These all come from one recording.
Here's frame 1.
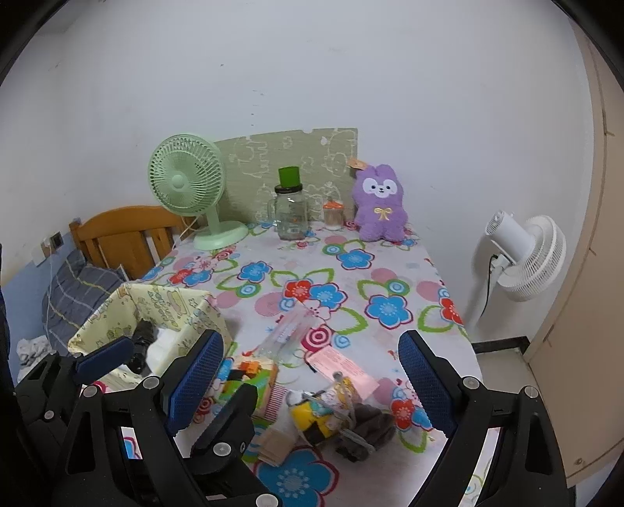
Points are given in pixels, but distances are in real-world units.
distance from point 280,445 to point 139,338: 260mm
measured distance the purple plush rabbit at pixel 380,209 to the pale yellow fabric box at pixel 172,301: 490mm
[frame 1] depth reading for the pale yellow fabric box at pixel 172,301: 305mm
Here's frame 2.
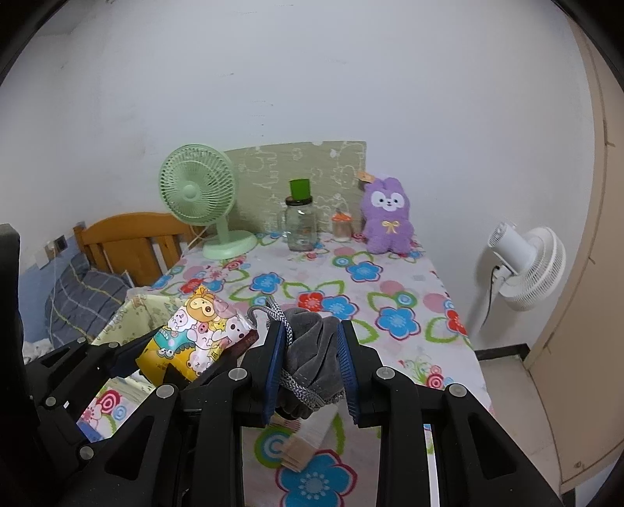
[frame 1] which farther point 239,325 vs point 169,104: point 169,104
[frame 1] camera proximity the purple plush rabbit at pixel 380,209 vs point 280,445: point 280,445
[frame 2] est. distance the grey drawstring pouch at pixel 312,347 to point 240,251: 582mm
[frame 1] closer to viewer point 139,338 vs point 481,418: point 481,418
